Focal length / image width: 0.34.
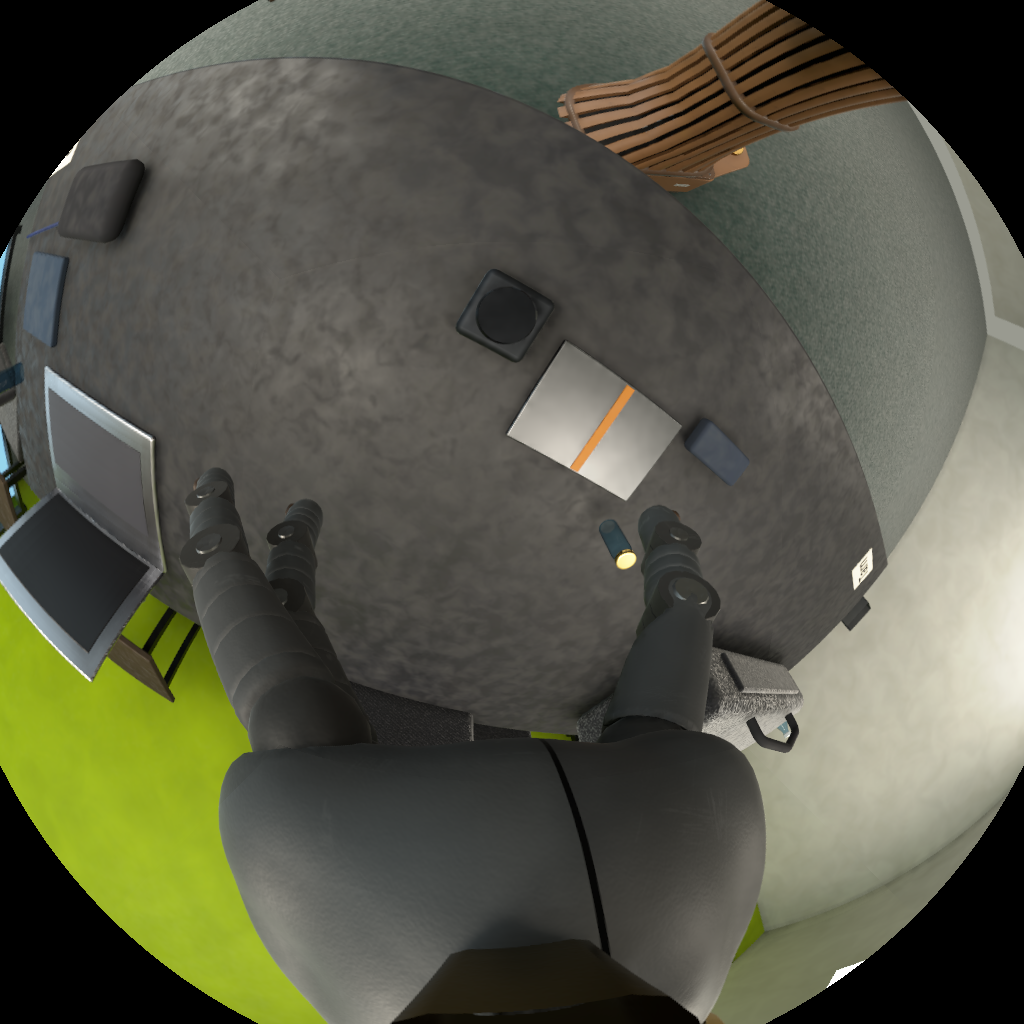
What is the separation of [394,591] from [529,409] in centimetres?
39.9

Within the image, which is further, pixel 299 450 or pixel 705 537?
pixel 705 537

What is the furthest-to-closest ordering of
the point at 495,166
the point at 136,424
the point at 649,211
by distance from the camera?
1. the point at 136,424
2. the point at 649,211
3. the point at 495,166

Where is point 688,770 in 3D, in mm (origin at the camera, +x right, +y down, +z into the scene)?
(23, 34, 32)

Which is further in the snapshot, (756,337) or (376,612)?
(376,612)

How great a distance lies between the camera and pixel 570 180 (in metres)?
0.280

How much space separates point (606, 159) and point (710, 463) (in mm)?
471

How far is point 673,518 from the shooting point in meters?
0.129

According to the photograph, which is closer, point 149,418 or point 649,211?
point 649,211

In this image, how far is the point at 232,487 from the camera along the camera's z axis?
0.093m

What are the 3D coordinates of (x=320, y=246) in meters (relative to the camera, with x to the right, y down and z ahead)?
(-0.241, -0.333, 0.294)

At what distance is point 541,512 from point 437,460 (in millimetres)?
177

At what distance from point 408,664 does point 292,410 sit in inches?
23.32

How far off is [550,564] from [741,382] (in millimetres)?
447

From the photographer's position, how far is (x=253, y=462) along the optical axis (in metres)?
0.434

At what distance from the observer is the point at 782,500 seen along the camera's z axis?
1.870 feet

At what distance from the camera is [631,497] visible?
53.1 cm

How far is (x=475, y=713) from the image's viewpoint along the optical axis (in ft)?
2.874

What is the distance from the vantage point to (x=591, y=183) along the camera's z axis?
282 mm

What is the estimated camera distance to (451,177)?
26.9 cm

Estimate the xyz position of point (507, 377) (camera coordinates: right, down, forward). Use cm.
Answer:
(-0.6, -17.2, 41.8)

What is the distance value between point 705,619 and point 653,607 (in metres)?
0.016

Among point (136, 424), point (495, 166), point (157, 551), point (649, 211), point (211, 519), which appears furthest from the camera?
point (157, 551)
